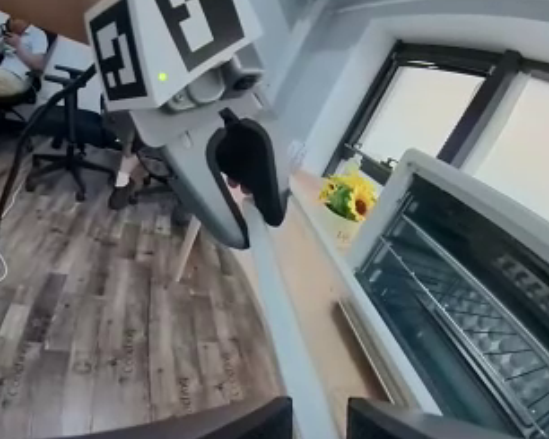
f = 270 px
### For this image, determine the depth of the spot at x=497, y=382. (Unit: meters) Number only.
0.302

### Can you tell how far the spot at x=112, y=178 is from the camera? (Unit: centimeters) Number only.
209.9

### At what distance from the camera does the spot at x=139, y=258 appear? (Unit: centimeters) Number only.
142.8

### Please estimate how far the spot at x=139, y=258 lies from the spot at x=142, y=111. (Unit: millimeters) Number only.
1456

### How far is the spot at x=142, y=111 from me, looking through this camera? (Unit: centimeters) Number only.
15.8

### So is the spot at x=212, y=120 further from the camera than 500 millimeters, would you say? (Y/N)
N.

